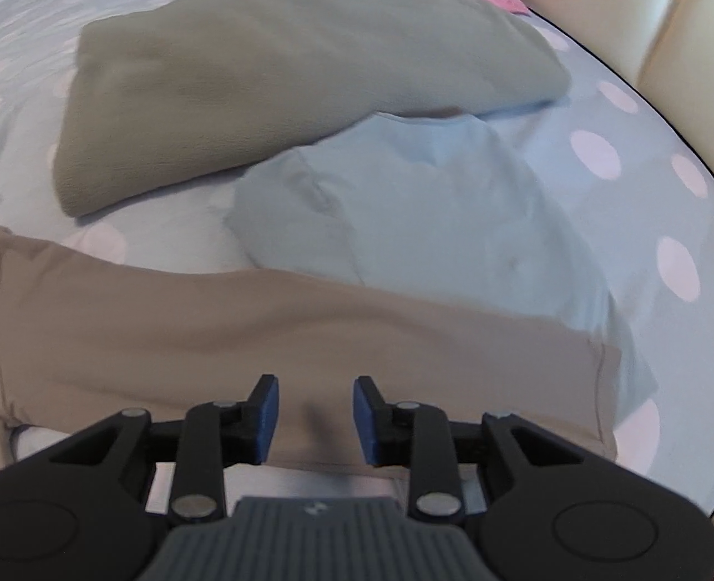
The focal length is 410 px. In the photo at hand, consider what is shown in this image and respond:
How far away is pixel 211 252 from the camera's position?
0.275m

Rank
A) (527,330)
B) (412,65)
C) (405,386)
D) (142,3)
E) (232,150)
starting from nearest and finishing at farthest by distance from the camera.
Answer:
1. (405,386)
2. (527,330)
3. (232,150)
4. (412,65)
5. (142,3)

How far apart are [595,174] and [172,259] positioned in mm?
390

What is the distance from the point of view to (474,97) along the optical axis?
345mm

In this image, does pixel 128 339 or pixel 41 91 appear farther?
pixel 41 91

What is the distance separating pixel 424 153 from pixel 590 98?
0.309m

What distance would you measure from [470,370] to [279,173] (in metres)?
0.175

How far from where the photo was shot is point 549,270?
0.264m

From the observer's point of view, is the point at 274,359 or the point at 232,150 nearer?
the point at 274,359

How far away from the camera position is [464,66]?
34.6 cm

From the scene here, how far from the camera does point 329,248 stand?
0.834ft

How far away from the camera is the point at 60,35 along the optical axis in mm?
446

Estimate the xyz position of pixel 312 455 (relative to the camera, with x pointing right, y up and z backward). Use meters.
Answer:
(-0.022, -0.087, -0.205)

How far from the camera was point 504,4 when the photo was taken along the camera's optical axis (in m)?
0.529

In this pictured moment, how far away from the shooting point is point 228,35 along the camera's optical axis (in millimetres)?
307

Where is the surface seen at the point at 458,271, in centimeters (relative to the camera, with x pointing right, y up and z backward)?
(6.5, 1.2, -26.0)

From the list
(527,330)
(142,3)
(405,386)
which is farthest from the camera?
(142,3)

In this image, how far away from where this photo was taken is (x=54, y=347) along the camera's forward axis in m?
0.218

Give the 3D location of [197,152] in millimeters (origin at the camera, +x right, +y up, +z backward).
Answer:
(-118, 103, -281)

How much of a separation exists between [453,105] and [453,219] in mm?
129

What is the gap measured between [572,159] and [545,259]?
167mm

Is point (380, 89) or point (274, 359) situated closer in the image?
point (274, 359)

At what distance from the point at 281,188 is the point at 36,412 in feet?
0.729
